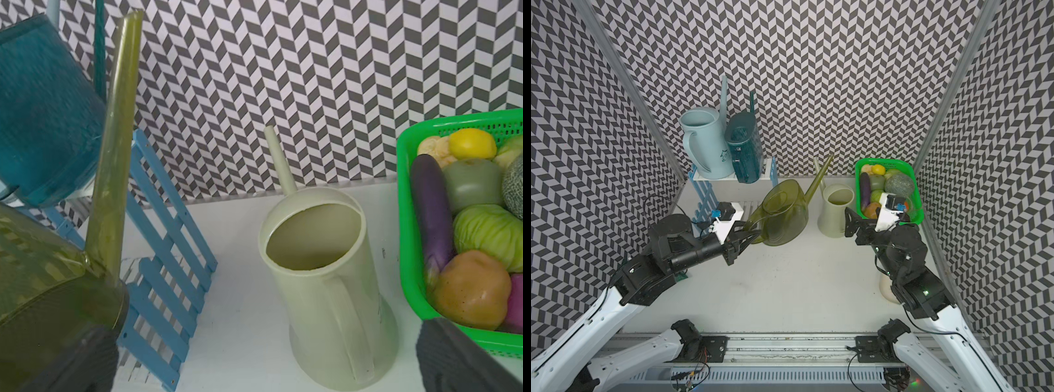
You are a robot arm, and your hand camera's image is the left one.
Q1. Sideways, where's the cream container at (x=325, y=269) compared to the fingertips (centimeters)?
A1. right: 7.3 centimeters

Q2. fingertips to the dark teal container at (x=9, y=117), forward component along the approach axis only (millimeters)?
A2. 275 millimeters

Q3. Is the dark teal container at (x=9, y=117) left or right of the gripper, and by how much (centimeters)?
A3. left: 27.4 centimeters

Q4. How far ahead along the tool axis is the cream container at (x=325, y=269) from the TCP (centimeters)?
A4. 14.5 centimeters

